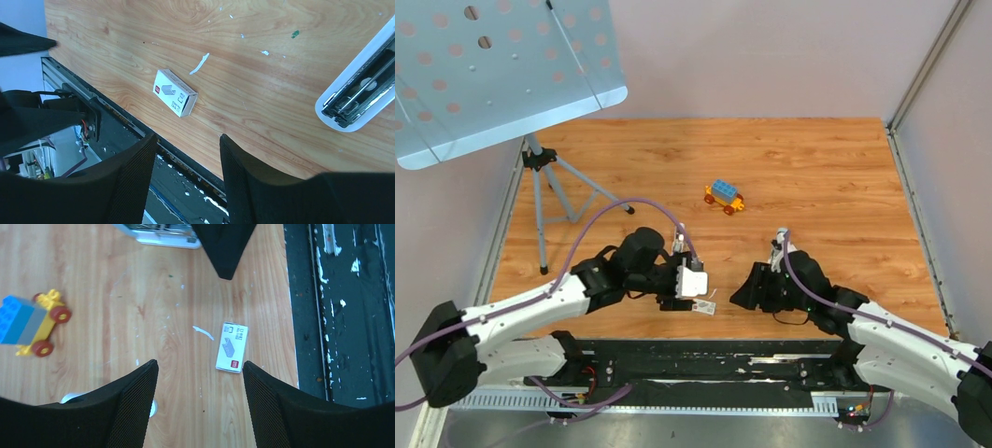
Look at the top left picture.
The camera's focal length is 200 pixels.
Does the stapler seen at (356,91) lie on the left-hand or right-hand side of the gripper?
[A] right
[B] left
A
